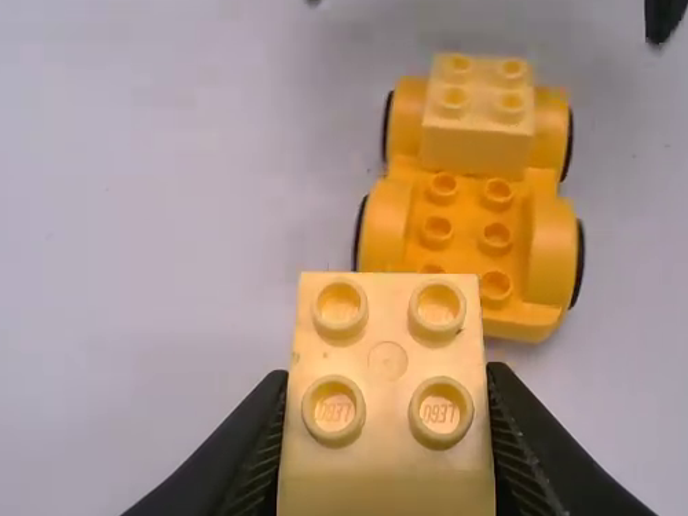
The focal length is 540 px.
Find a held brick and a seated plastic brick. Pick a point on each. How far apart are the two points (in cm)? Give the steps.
Held brick: at (387, 460), depth ≈ 7.9 cm
Seated plastic brick: at (479, 135), depth ≈ 15.2 cm
Offset across the image ≈ 6.3 cm
Depth offset = 15.2 - 7.9 = 7.3 cm
Total distance = sqrt(offset across the image^2 + depth offset^2) = sqrt(6.3^2 + 7.3^2) = 9.6 cm
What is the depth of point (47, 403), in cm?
14.3
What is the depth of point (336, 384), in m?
0.08
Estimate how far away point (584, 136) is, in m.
0.20
